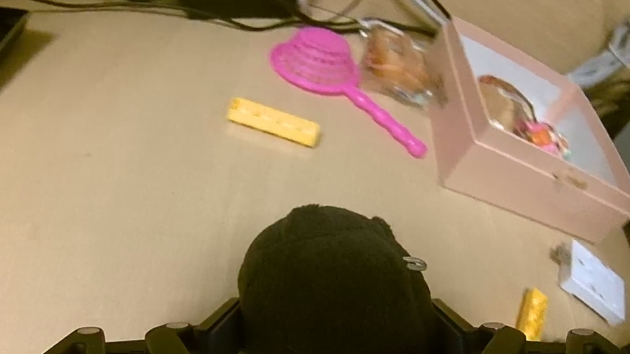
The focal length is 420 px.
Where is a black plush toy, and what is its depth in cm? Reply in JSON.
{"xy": [339, 325], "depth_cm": 11.1}
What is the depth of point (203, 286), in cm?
20.2
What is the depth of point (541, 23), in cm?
41.2
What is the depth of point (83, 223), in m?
0.195
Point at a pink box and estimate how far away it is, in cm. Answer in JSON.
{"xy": [584, 196], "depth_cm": 30.0}
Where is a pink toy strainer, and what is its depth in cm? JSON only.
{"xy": [315, 61], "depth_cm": 32.1}
